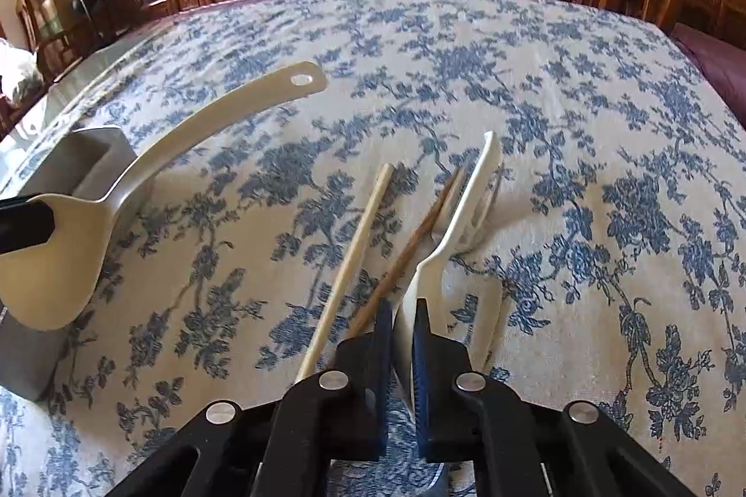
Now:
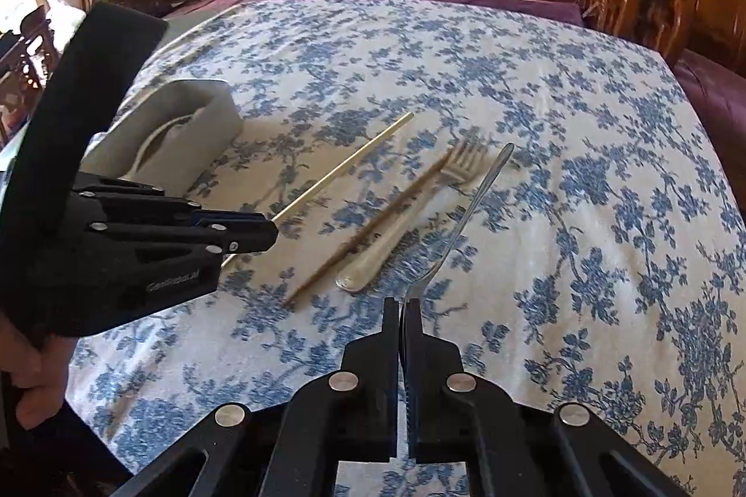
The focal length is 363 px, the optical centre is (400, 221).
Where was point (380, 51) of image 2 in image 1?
[327, 54]
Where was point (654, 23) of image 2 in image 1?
out of view
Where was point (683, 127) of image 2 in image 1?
[713, 114]
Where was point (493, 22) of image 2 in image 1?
[464, 5]
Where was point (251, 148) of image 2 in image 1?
[161, 218]
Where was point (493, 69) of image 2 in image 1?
[478, 61]
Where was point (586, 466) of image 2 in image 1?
on the gripper
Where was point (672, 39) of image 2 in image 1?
[665, 8]
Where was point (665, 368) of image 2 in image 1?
out of view
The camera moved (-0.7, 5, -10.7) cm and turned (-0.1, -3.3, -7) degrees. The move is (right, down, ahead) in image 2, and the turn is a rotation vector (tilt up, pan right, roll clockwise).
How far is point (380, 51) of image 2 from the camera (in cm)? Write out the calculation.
Match in image 1: (327, 54)
Lens distortion: too large to triangulate
Depth ~ 46.1 cm
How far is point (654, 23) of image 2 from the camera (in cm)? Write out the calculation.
Match in image 1: out of view, so can't triangulate
Depth ~ 63.8 cm
